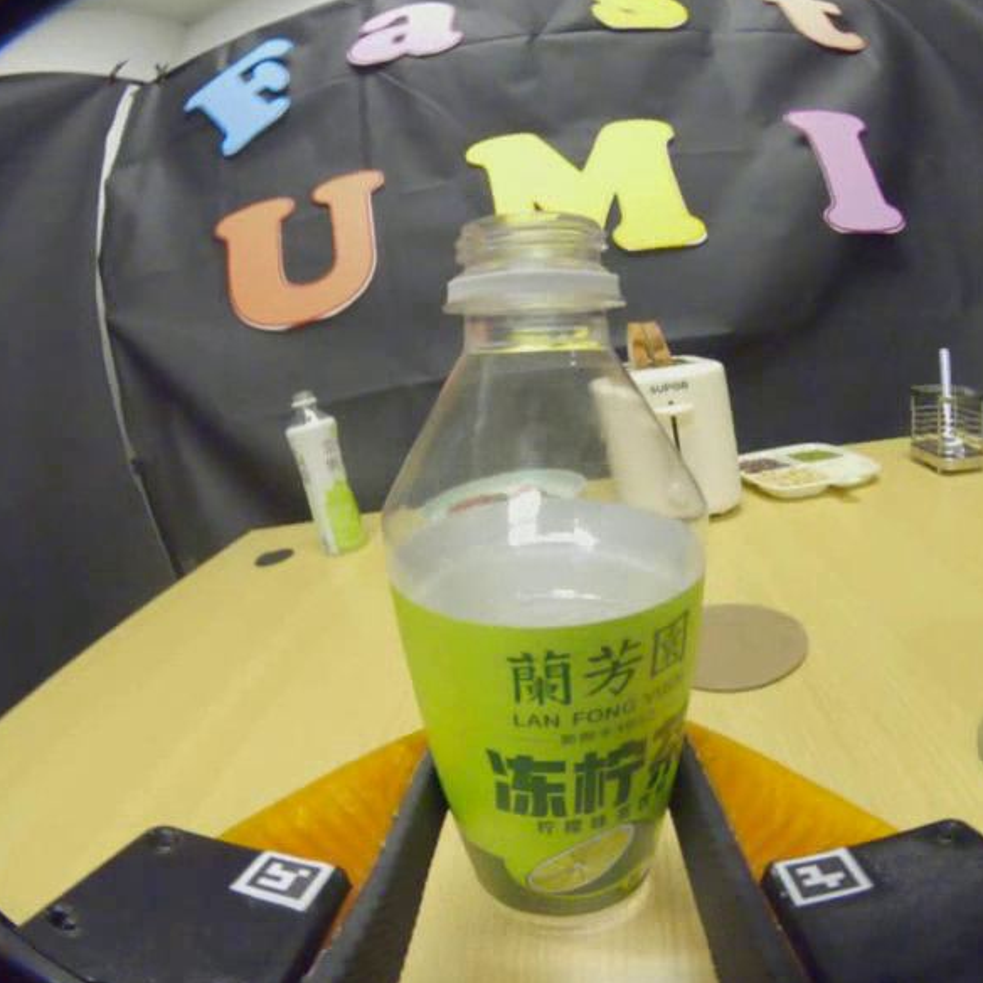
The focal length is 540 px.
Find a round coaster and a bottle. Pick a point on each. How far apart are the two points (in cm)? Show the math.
Round coaster: pixel (753, 642), depth ~ 30.6 cm
Bottle: pixel (542, 510), depth ~ 9.0 cm
Offset across the image ~ 14.8 cm
Depth offset = 30.6 - 9.0 = 21.6 cm
Total distance = sqrt(offset across the image**2 + depth offset**2) = sqrt(14.8**2 + 21.6**2) = 26.2 cm
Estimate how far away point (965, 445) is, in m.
0.518
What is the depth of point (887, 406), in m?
0.749
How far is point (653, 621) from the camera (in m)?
0.091
